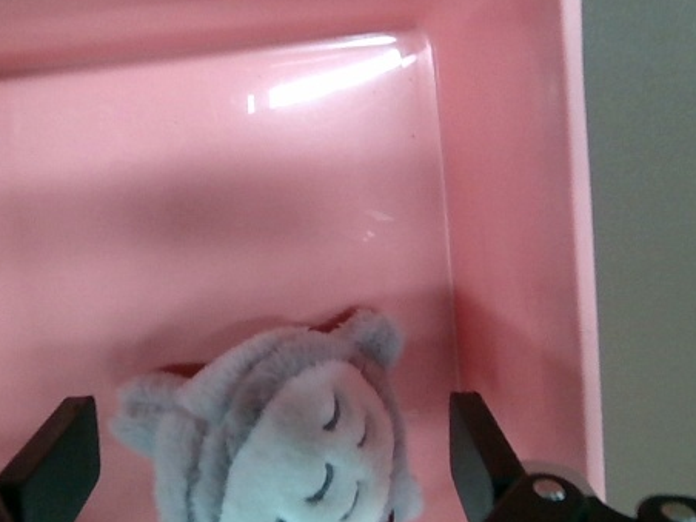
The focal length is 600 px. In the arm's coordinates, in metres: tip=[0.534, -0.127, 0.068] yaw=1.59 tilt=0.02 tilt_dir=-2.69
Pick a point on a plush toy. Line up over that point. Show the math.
Plush toy: pixel (276, 448)
Going straight down, the gripper lands at: (277, 377)
Gap right in the picture ≈ 0.000 m
Gap up in the picture ≈ -0.014 m
Picture right, in the arm's axes = (cos(yaw), sin(yaw)) = (cos(1.59), sin(1.59)) = (-0.019, 1.000)
Picture up, in the arm's axes = (-sin(yaw), cos(yaw)) = (-1.000, -0.019)
Move = gap right × picture right + gap up × picture up = 0.000 × (-0.019, 1.000) + (-0.014) × (-1.000, -0.019) = (0.014, 0.000) m
Goal = tip + move = (0.534, -0.127) + (0.014, 0.000) = (0.548, -0.127) m
Length of the move = √(0.014² + 0.000²) = 0.014 m
Lined up already (within 0.02 m)? 0.014 < 0.02, so yes
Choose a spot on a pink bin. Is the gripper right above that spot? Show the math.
Pink bin: pixel (110, 159)
Going straight down, the gripper lands at: (277, 377)
Gap right in the picture ≈ -0.065 m
Gap up in the picture ≈ 0.066 m
Picture right, in the arm's axes = (cos(yaw), sin(yaw)) = (cos(1.59), sin(1.59)) = (-0.019, 1.000)
Picture up, in the arm's axes = (-sin(yaw), cos(yaw)) = (-1.000, -0.019)
Move = gap right × picture right + gap up × picture up = -0.065 × (-0.019, 1.000) + 0.066 × (-1.000, -0.019) = (-0.065, -0.066) m
Goal = tip + move = (0.534, -0.127) + (-0.065, -0.066) = (0.469, -0.193) m
Length of the move = √((-0.065)² + (-0.066)²) = 0.093 m
Lined up (within 0.02 m)? 0.093 ≥ 0.02, so no
